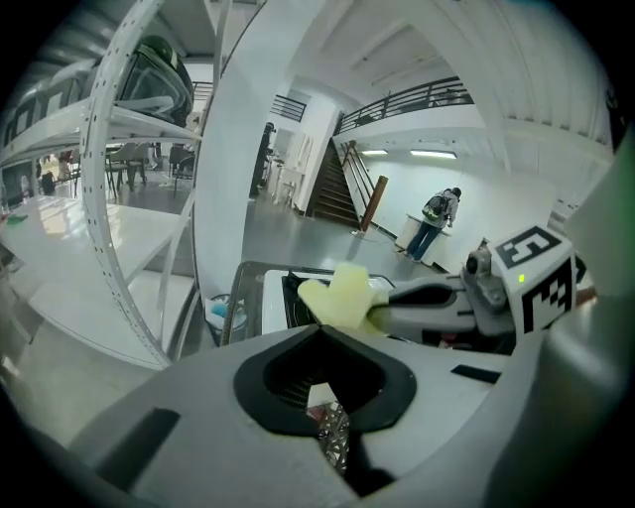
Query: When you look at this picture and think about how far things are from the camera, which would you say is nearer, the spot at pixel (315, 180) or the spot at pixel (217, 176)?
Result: spot at pixel (217, 176)
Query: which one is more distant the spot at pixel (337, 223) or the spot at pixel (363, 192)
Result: spot at pixel (363, 192)
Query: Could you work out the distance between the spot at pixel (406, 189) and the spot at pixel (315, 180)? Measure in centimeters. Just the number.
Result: 259
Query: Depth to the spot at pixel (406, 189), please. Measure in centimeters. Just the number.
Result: 344
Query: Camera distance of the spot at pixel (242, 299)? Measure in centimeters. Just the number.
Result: 33
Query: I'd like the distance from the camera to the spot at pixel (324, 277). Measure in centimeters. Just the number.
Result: 37
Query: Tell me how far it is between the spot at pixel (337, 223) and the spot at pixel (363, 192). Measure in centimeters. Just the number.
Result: 136
